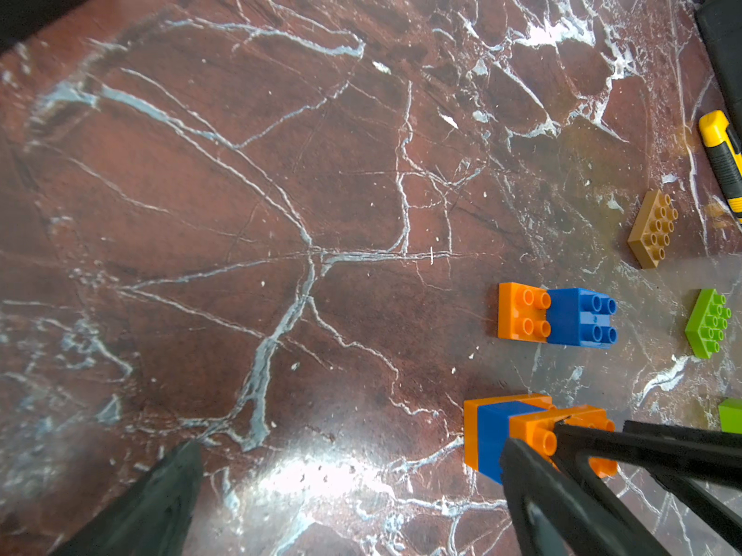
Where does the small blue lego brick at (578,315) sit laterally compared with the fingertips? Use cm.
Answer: 13.3 cm right.
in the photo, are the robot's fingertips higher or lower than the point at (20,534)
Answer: Higher.
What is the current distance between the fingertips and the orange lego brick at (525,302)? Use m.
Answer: 0.140 m.
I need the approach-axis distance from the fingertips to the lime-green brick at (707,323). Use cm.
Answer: 18.6 cm.
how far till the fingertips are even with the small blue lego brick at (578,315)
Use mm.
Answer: 89 mm.
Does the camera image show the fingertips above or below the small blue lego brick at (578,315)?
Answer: Below.
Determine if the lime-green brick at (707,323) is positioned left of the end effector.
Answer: No.
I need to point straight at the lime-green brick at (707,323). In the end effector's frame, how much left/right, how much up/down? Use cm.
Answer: 34.7 cm right and 8.4 cm down.
